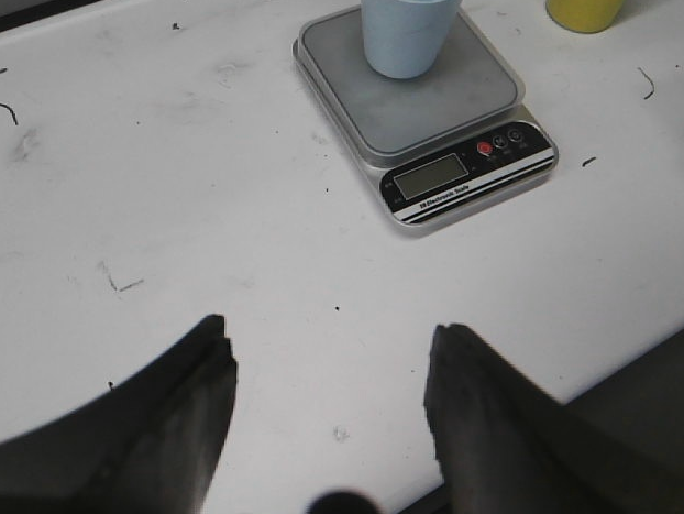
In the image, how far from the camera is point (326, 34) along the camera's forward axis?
0.43m

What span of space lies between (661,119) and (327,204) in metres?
0.30

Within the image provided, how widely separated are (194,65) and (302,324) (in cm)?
25.1

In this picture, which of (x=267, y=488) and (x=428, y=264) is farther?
(x=428, y=264)

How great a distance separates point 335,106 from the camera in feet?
1.33

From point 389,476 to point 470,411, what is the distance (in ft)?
0.83

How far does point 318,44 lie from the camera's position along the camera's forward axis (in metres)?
0.43

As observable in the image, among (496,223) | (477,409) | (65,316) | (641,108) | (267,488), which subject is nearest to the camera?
(477,409)

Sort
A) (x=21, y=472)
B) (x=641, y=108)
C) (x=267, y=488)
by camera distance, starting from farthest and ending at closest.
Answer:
(x=641, y=108) → (x=267, y=488) → (x=21, y=472)

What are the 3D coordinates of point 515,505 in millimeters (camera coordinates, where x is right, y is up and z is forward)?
(26, -37, 83)

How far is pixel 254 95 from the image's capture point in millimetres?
450

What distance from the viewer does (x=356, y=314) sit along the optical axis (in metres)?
0.37

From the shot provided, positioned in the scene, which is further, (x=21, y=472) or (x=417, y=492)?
(x=417, y=492)

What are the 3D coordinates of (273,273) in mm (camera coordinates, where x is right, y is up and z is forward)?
(-49, -12, 384)

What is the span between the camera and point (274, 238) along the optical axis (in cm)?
39.5

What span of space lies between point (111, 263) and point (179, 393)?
1.062 ft

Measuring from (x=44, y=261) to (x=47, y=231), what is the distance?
0.077 feet

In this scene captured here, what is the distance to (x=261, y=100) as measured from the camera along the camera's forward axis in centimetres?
44.7

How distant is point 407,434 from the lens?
342mm

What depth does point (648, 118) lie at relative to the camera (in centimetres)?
45.6

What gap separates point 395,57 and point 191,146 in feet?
0.56

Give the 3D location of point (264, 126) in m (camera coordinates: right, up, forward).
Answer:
(-0.063, 0.107, 0.437)
